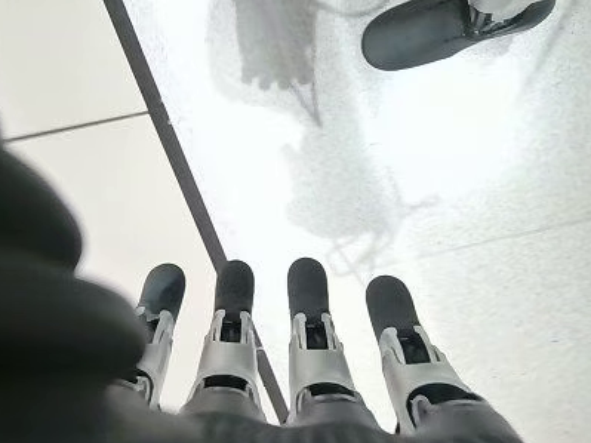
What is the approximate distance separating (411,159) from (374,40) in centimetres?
14.6

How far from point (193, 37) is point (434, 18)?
27.6cm

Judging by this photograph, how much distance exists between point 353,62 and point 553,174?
0.265 m

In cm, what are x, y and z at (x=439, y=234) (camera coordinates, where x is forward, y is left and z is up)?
(61.3, -18.4, -2.0)

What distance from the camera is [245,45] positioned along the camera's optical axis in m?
0.567

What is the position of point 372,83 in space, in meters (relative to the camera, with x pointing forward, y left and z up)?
(0.566, -0.087, 0.161)

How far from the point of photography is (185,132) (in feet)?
1.985

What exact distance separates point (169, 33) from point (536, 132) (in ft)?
1.476

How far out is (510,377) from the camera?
655 mm

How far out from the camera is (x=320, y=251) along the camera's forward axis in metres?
0.639

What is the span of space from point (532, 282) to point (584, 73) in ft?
0.807

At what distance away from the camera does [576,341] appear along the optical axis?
2.062 ft

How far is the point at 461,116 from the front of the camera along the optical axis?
566 millimetres

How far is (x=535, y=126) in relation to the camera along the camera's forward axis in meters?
0.560

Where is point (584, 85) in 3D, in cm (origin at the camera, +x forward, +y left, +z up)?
(54.0, -30.2, 14.1)

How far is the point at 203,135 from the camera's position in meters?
0.605

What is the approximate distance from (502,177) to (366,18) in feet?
0.804

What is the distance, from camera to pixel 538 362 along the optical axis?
0.643 m
